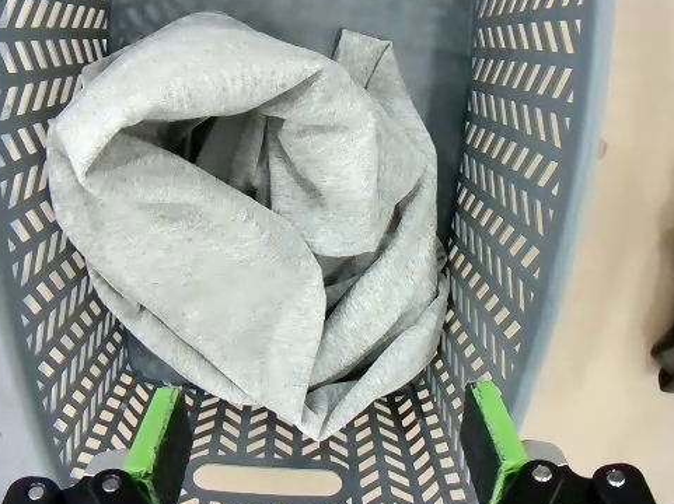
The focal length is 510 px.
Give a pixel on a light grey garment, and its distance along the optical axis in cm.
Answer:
[244, 247], 21.2 cm

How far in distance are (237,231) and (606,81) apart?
0.504ft

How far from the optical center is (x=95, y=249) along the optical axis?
0.203 m

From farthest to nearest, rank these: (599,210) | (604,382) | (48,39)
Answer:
(604,382), (599,210), (48,39)

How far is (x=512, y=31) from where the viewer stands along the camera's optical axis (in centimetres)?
20.8

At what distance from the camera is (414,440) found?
30.0 cm

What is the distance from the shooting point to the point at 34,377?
0.196 m

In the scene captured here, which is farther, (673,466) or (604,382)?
(673,466)

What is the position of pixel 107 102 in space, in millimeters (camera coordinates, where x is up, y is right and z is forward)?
(50, -77, 153)

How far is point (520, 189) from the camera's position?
0.207 m

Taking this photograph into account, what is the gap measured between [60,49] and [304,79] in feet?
0.381

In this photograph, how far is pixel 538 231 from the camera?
0.190m

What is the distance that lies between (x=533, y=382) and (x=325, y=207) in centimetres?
11.7

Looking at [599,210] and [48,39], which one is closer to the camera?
[48,39]

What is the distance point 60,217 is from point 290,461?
18.7 cm

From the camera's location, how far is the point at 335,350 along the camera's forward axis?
261mm

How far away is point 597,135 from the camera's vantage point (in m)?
0.157

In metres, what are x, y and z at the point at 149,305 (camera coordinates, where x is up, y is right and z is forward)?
(-0.027, -0.091, 0.235)
